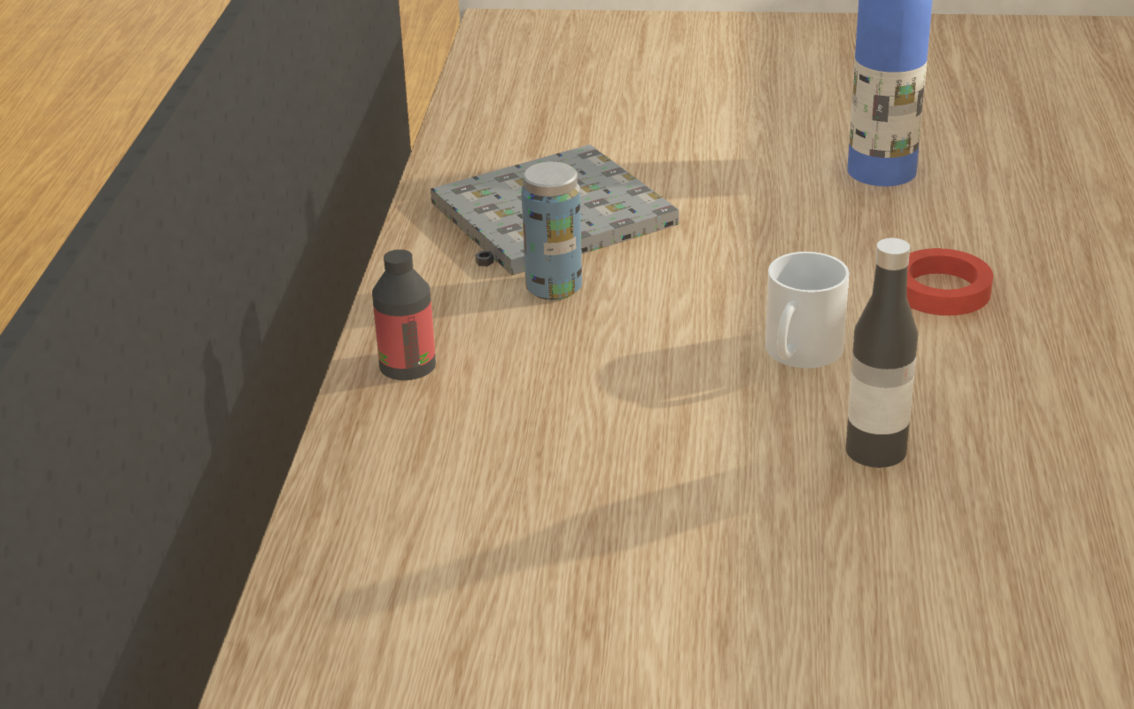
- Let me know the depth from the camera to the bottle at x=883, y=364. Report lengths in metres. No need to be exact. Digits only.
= 1.6
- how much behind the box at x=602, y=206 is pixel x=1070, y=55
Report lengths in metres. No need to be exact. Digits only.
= 0.4
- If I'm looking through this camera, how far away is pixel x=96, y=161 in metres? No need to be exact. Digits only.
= 4.1
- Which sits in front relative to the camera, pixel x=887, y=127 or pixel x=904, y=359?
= pixel x=904, y=359
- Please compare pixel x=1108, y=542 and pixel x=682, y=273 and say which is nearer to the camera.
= pixel x=1108, y=542
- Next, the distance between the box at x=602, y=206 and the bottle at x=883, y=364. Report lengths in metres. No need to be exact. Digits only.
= 0.6
